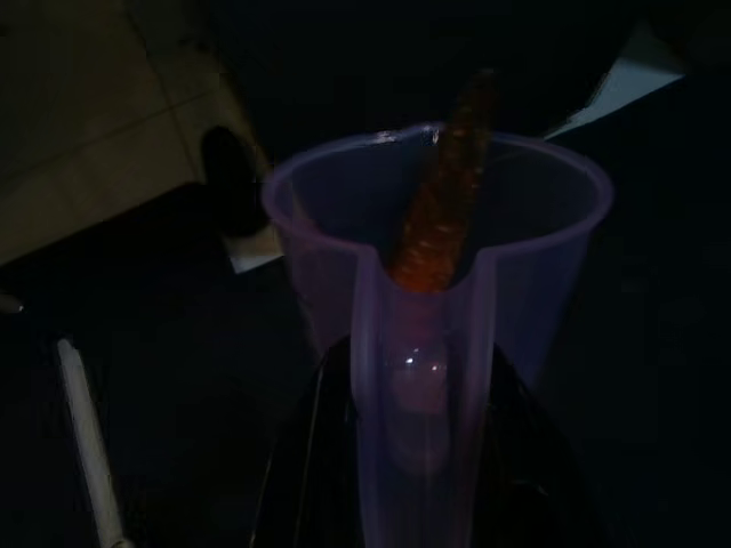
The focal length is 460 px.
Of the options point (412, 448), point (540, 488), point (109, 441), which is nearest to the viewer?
point (540, 488)

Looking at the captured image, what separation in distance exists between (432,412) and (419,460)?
0.011 meters

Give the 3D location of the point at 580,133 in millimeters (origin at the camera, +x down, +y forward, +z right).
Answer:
(-228, 760, 357)

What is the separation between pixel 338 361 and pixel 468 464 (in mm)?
28

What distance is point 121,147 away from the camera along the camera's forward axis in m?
0.837

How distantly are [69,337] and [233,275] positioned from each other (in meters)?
0.277

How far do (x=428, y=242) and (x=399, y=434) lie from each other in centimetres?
4.6

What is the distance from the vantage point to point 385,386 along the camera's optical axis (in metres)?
0.087

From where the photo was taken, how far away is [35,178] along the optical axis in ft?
2.791

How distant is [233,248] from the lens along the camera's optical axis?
727 millimetres

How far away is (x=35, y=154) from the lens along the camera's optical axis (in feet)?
2.837

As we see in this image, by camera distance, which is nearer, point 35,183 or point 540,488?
point 540,488

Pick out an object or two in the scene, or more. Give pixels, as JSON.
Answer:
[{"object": "orange carrot", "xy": [446, 206]}]

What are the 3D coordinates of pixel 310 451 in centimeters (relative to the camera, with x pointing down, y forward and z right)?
(2.7, 6.7, -0.8)

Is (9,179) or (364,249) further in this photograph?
(9,179)

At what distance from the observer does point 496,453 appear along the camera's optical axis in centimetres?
6.7

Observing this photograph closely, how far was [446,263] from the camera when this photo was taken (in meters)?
0.110

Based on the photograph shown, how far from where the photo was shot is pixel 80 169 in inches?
33.08
